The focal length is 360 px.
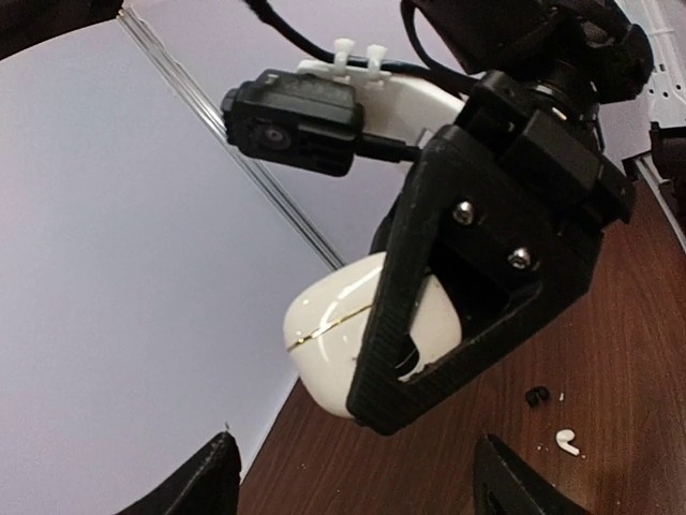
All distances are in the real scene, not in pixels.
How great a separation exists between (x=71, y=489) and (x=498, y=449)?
631mm

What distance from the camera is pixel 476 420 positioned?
381 millimetres

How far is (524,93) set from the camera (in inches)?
3.71

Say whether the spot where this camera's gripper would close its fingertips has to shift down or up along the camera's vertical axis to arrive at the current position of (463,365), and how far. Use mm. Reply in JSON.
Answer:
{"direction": "up", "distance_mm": 26}

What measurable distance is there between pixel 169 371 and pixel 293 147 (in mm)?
574

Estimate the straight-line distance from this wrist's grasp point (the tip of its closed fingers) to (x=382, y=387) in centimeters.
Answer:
2.2

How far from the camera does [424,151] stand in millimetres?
101

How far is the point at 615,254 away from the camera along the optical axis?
0.405 meters

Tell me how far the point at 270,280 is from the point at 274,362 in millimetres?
181

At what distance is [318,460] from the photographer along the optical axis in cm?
49.2

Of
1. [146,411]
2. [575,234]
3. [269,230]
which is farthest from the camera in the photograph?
[269,230]

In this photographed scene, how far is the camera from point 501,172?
3.92 inches

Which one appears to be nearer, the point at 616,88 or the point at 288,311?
the point at 288,311

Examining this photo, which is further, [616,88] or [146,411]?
[146,411]

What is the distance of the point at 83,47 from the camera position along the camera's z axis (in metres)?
0.572

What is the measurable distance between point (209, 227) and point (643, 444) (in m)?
0.788

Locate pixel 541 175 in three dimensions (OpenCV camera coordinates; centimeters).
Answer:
(5.7, -2.8, 9.5)

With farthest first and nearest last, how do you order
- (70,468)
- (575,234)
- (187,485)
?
(70,468), (575,234), (187,485)

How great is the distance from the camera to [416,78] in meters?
0.123

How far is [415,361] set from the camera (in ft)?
0.330

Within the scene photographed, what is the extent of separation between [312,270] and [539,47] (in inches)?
31.03

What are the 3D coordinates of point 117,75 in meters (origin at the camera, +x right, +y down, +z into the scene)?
(-0.543, -0.445, 0.631)

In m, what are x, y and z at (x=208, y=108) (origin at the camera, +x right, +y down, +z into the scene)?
(-0.349, -0.387, 0.771)

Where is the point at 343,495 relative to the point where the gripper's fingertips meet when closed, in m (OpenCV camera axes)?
(-0.013, 0.244, 0.318)

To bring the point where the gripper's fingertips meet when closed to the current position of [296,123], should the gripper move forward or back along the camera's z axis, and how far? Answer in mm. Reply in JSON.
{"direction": "forward", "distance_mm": 32}

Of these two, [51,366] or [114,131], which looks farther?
[114,131]

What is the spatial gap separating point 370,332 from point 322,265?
0.828 m
